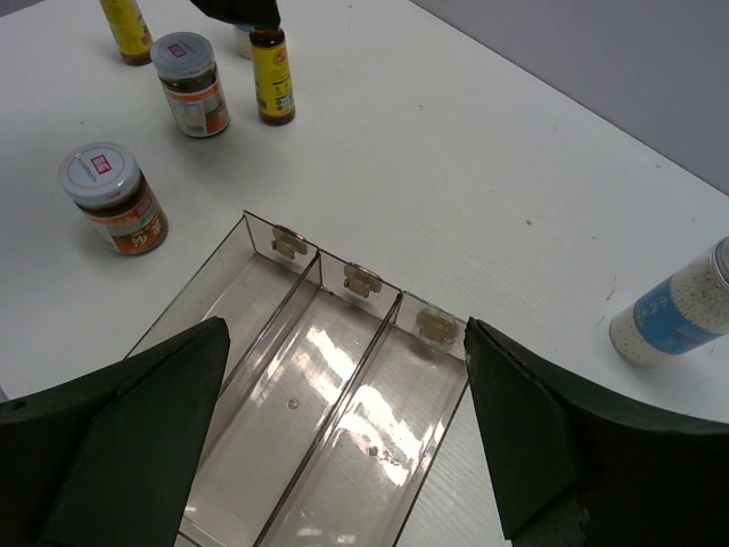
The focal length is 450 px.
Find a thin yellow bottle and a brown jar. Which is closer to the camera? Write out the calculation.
Thin yellow bottle: at (130, 31), depth ≈ 54.1 cm
Brown jar: at (103, 177), depth ≈ 36.8 cm
Depths: 36.8 < 54.1
Closer to the camera: brown jar
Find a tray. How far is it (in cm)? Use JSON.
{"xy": [345, 382], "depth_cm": 39.6}
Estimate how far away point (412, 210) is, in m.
0.491
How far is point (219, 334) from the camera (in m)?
0.145
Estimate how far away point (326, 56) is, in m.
0.605
